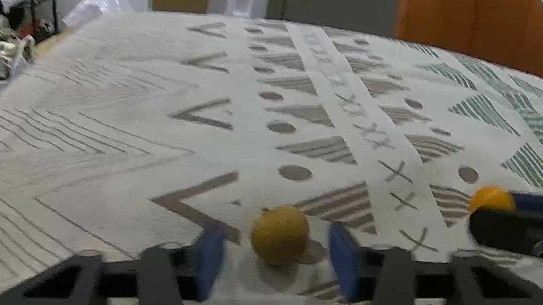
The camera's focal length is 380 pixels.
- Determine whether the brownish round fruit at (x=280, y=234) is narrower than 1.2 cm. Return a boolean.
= false
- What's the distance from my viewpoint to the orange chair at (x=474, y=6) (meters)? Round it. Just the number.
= 0.69
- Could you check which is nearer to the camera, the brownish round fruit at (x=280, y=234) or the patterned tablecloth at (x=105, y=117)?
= brownish round fruit
